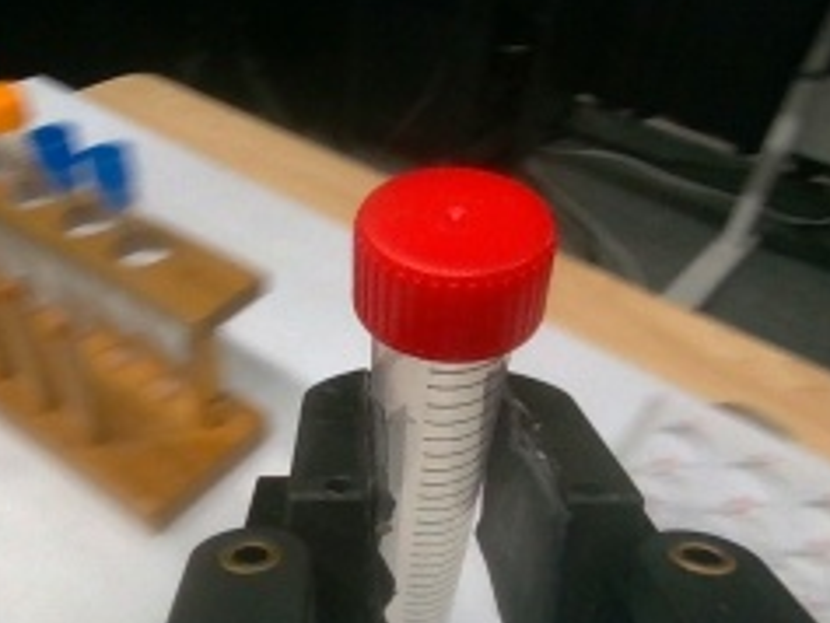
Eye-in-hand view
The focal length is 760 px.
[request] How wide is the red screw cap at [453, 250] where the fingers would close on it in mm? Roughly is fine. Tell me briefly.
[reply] The breadth of the red screw cap at [453, 250] is about 17 mm.
